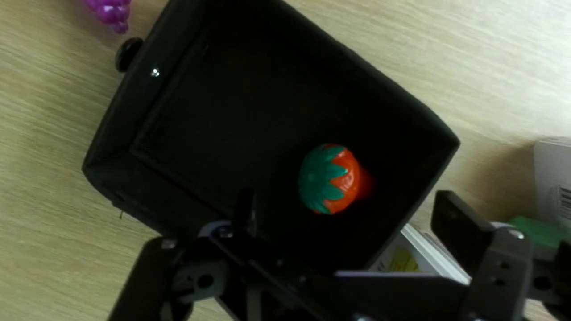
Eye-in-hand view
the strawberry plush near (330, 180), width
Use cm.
4.5cm.
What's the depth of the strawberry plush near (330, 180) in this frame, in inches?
7.9in.
